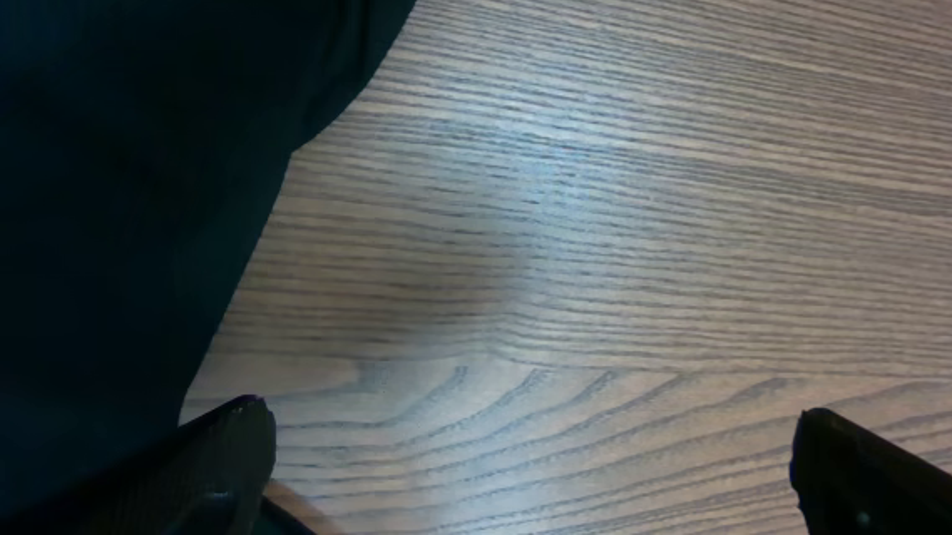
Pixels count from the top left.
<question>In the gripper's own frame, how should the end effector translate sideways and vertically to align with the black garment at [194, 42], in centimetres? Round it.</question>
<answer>You'd move 10 centimetres left and 5 centimetres up.</answer>
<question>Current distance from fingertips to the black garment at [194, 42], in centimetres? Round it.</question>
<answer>Around 15 centimetres to the black garment at [194, 42].</answer>
